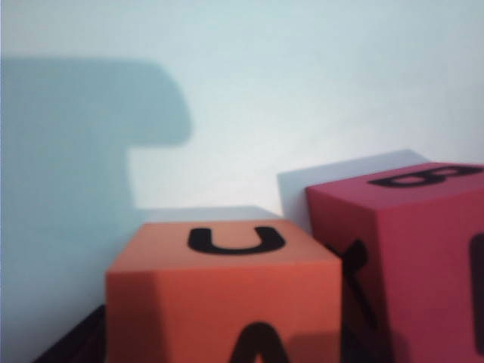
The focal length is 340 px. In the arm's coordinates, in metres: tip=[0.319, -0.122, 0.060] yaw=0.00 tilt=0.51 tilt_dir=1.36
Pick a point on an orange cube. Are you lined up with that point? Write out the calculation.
Orange cube: pixel (207, 291)
Going straight down, the gripper lands at: (214, 319)
Offset right in the picture ≈ -0.003 m
Offset up in the picture ≈ 0.014 m
Picture right, in the arm's axes = (cos(yaw), sin(yaw)) = (cos(0.00), sin(0.00)) = (1.000, 0.000)
Picture up, in the arm's axes = (-sin(yaw), cos(yaw)) = (0.000, 1.000)
Move = offset right × picture right + offset up × picture up = -0.003 × (1.000, 0.000) + 0.014 × (0.000, 1.000) = (-0.003, 0.014) m
Target = tip + move = (0.319, -0.122) + (-0.003, 0.014) = (0.316, -0.108) m
Length of the move = √((-0.003)² + 0.014²) = 0.014 m
Lined up (within 0.02 m)? 0.014 < 0.02, so yes
